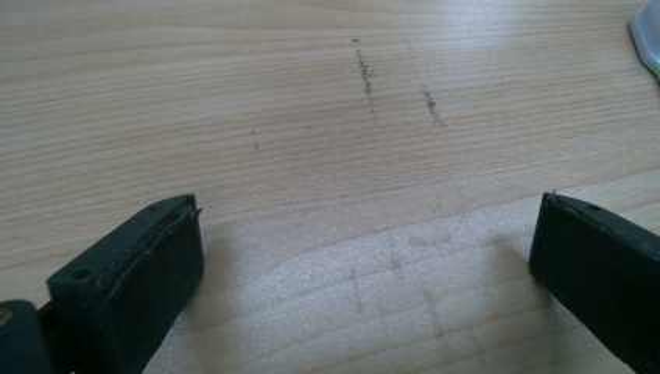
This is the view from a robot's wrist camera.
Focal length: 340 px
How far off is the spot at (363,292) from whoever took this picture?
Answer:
3.7 in
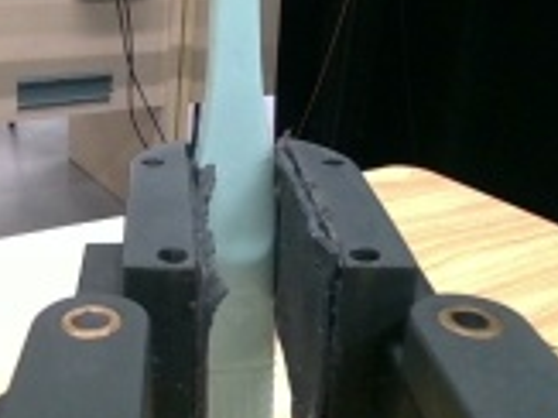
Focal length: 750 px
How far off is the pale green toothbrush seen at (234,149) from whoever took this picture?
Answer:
4.2 in
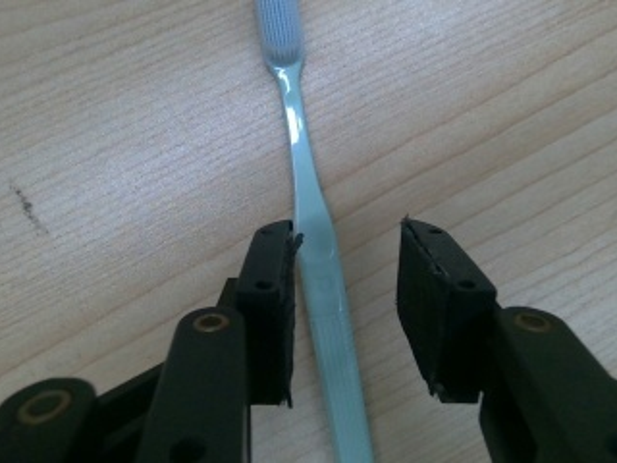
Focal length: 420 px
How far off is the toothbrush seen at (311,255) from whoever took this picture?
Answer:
5.2 in
